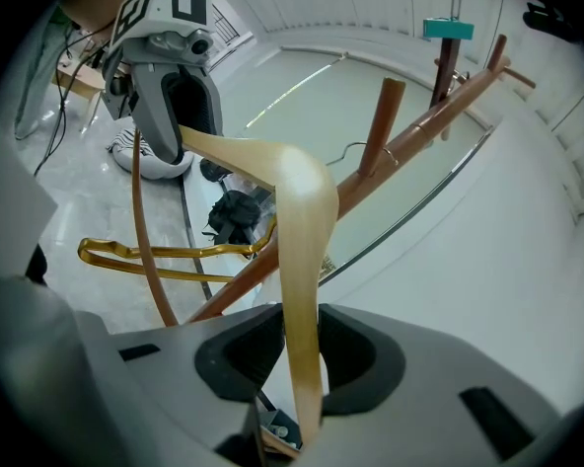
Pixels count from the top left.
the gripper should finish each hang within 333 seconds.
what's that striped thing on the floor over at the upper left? it looks like a shoe.
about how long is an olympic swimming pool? 50 meters
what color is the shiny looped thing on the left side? it's gold.
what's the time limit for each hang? the limit is 333 seconds.
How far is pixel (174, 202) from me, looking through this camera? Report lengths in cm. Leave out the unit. 136.5
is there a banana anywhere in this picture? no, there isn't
